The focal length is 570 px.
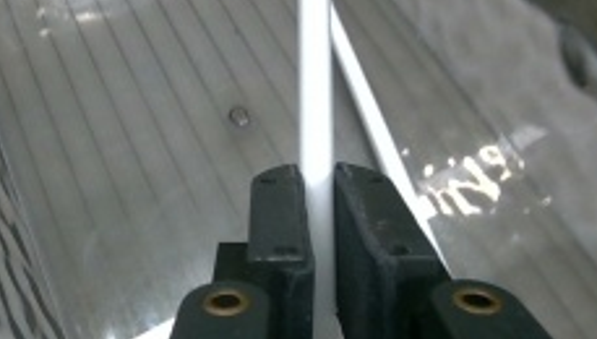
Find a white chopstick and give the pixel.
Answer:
(314, 16)

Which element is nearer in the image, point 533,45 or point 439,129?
point 533,45

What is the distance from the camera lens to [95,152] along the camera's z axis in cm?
18.1

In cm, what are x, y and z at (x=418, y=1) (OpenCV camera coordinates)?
(4.1, -5.8, 19.9)

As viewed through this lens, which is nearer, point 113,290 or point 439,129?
point 113,290

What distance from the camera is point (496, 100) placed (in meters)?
0.183

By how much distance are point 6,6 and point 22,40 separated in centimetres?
1.8

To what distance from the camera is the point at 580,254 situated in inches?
6.84

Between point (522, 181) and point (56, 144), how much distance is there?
0.151 m

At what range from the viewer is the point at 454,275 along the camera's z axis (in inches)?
6.64

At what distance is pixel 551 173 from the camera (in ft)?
0.578

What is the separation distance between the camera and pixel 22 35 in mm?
201

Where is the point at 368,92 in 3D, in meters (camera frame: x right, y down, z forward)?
(0.023, -0.026, 0.192)

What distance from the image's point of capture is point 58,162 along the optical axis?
7.07 inches

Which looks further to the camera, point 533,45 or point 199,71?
point 199,71

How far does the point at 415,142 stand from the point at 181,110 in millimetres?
78

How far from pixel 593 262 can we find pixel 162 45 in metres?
0.157

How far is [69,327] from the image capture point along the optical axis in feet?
0.516
